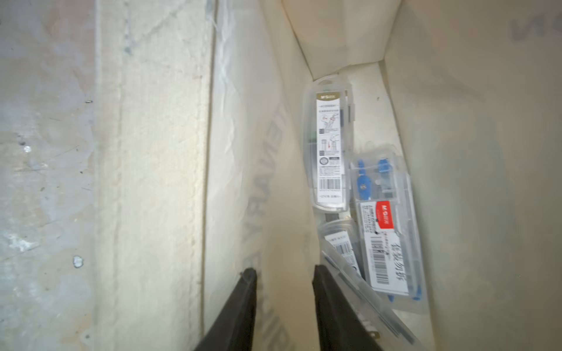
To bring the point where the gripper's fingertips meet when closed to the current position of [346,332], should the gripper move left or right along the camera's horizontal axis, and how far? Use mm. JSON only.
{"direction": "right", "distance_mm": 20}

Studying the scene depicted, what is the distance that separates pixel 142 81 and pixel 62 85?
117 mm

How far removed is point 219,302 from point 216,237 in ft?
0.095

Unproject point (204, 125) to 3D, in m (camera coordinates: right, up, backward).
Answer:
(-0.039, 0.022, -0.098)

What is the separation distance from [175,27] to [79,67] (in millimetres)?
133

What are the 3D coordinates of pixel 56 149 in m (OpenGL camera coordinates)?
(-0.172, 0.016, -0.149)

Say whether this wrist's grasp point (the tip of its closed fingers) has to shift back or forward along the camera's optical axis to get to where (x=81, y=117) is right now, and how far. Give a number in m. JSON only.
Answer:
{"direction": "forward", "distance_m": 0.063}

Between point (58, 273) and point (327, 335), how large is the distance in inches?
7.50

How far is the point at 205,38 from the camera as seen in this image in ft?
0.314

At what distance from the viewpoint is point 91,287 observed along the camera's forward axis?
5.81 inches

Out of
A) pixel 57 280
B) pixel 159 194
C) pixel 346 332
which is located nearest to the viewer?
pixel 346 332

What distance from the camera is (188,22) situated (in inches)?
3.81

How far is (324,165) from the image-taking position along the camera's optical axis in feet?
0.640

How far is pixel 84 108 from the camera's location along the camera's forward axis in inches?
6.30

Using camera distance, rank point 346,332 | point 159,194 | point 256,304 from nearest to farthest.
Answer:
point 346,332
point 256,304
point 159,194

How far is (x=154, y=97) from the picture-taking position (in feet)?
0.332

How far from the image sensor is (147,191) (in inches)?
4.20

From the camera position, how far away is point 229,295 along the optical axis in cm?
8.5

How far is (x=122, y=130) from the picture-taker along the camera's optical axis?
0.108 m

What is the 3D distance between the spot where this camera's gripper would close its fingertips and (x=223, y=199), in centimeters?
5.0

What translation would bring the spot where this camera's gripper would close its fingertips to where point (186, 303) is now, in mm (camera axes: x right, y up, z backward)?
(-56, -19, -17)

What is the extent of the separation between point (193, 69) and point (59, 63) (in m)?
0.152

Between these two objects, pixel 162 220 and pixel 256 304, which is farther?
pixel 162 220

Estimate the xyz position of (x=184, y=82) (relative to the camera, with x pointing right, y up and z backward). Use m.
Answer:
(-0.049, 0.042, -0.098)

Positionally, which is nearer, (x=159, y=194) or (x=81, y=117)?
(x=159, y=194)

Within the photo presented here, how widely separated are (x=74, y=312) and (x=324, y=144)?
23.5 cm

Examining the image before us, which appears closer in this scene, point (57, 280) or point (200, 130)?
point (200, 130)
